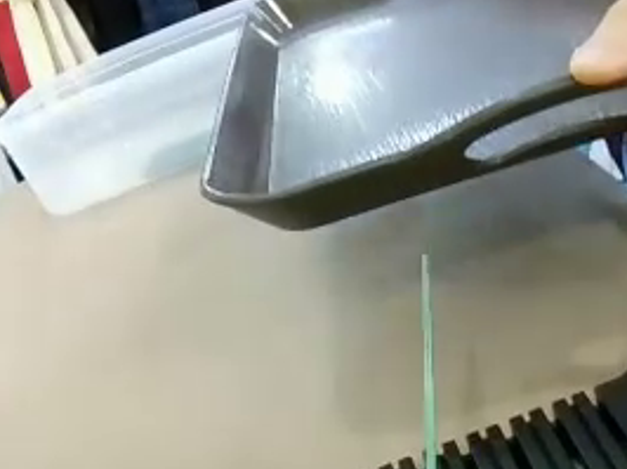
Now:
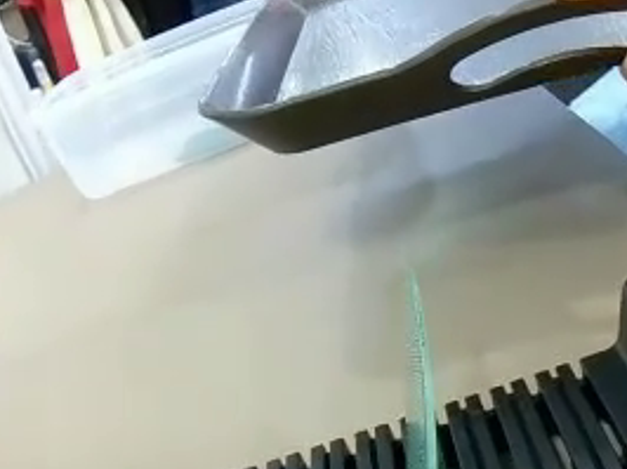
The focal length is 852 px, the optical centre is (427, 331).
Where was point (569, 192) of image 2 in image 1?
[554, 209]
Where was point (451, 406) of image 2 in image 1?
[472, 436]
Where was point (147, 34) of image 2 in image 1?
[96, 40]
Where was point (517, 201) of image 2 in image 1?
[503, 219]
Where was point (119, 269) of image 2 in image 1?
[96, 290]
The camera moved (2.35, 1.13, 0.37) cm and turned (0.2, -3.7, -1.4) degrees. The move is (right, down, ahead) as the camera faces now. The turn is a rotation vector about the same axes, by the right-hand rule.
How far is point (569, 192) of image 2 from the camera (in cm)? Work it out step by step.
Same point in image 1: (554, 209)
Lens distortion: small
Corrected for the turn = (554, 209) rotated by (-0.2, 3.7, 1.4) degrees = (614, 214)
Disparity in x = 614 - 569 = 45 px
Pixels from centre = 614 - 427 = 187 px
Depth = (focal length * move right - pixels from centre * move ahead) / disparity = (852 * 2.35 - 187 * 0.37) / 45 = (2002.2 - 69.19) / 45 = 1933.01 / 45 = 43.0 cm
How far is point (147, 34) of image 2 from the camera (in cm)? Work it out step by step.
Same point in image 1: (96, 40)
Lens distortion: too large to triangulate
Depth by eye ~ 185.6 cm
